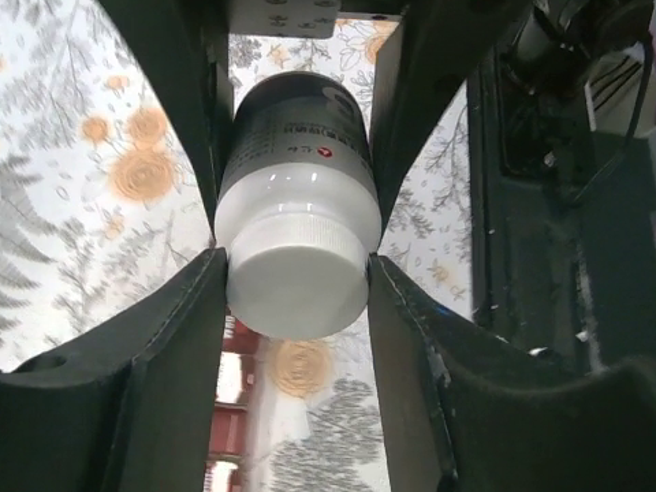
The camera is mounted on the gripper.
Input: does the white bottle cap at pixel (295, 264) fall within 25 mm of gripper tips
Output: Yes
